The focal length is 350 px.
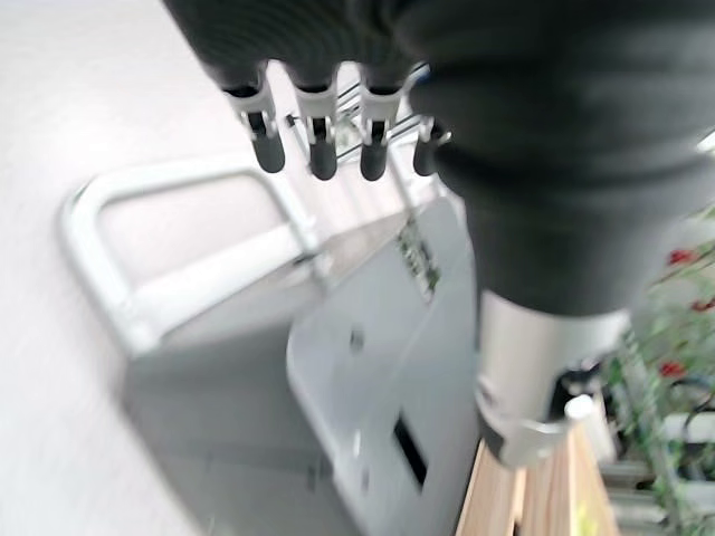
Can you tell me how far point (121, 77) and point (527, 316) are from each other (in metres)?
0.763

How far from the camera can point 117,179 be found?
0.525 metres

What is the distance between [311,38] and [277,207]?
0.744 metres

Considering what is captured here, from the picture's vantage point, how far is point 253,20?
0.234 ft

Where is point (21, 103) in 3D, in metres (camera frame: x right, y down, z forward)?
(-0.469, -0.253, 0.472)

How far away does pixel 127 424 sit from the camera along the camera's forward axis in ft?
1.616

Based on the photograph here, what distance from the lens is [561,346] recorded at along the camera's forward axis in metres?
0.069

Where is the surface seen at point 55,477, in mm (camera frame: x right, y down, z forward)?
(-379, 232, 426)

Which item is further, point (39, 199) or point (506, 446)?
point (39, 199)

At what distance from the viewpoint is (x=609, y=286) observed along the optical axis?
0.063 meters

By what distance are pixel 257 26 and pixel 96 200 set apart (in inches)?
21.99

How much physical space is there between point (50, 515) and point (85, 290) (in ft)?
0.917

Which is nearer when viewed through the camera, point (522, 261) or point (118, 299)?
point (522, 261)

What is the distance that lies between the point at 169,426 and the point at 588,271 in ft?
1.671

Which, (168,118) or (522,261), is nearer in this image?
(522,261)

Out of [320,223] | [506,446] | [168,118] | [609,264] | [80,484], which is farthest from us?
[320,223]

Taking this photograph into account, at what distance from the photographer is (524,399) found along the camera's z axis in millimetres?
79

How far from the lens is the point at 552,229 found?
0.059 meters

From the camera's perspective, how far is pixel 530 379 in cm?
7.6

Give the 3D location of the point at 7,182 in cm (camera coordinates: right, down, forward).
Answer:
(-45.9, -13.5, 44.5)

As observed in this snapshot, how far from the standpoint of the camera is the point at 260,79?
10.9 centimetres

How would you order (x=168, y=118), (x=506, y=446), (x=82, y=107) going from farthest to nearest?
1. (x=168, y=118)
2. (x=82, y=107)
3. (x=506, y=446)
